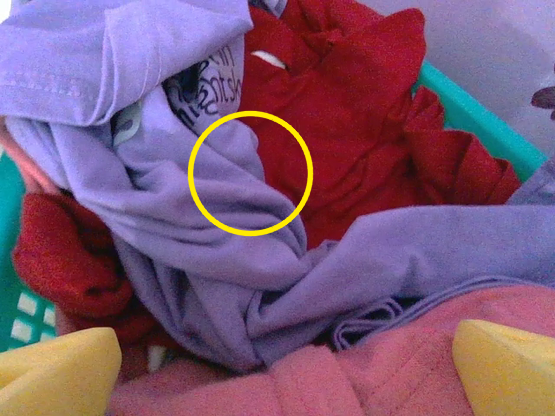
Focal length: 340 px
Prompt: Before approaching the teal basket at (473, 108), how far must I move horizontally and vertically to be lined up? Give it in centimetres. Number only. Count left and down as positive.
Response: [-11.8, -4.1]

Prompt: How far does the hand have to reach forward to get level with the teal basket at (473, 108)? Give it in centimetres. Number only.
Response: 14.6

